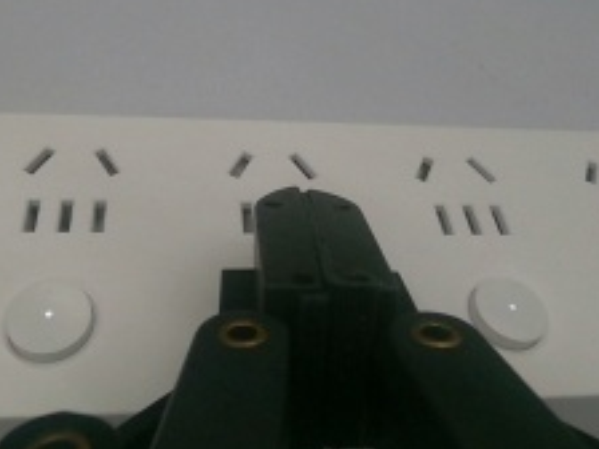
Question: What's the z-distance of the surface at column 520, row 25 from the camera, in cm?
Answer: ~24.4 centimeters

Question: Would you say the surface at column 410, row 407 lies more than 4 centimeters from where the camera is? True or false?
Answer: True

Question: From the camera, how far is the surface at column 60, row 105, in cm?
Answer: ~17.0 centimeters

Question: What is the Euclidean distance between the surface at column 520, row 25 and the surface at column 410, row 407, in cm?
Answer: ~21.8 centimeters

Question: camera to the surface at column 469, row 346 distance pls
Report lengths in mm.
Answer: ~71 millimeters

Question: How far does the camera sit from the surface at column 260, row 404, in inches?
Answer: ~2.4 inches

